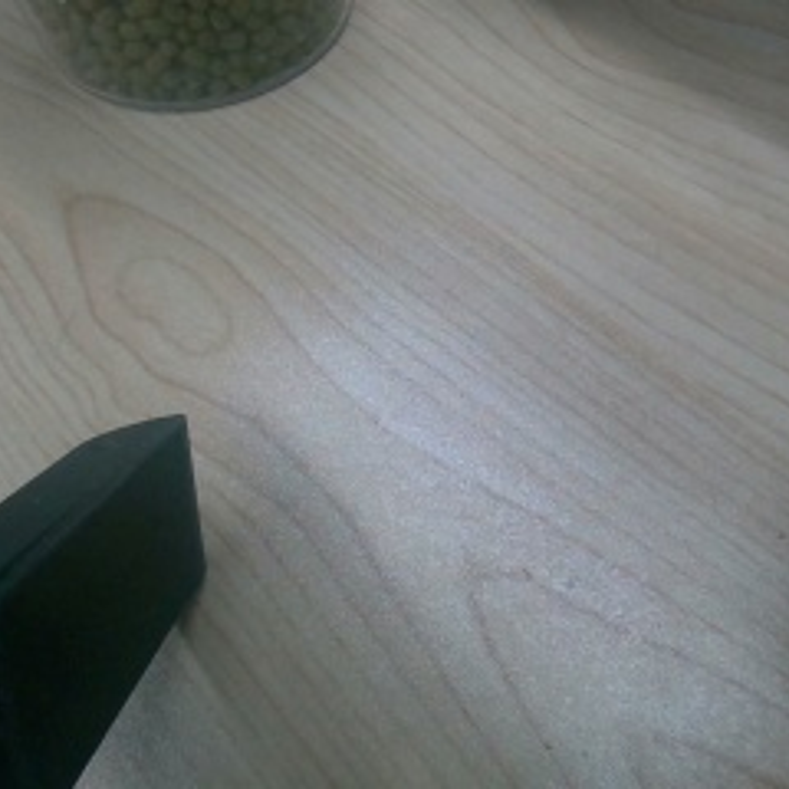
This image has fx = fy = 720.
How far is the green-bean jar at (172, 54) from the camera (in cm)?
11.5
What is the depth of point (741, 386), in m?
0.093
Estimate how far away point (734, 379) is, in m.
0.094
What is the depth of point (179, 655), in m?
0.078
